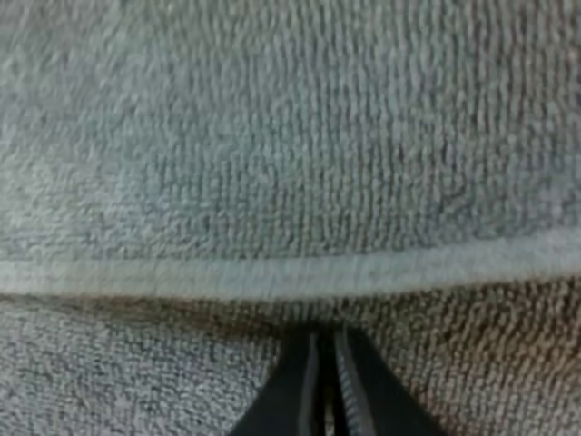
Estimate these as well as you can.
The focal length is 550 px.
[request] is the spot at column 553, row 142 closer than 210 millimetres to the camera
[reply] yes
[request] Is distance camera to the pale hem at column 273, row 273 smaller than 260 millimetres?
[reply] yes
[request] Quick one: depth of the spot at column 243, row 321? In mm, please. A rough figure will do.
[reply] ~122 millimetres
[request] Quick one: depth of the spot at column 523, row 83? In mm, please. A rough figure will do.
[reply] ~97 millimetres
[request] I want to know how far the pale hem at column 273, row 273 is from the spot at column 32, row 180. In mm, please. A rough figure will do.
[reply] ~56 millimetres
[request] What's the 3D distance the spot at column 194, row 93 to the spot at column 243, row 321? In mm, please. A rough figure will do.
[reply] ~50 millimetres
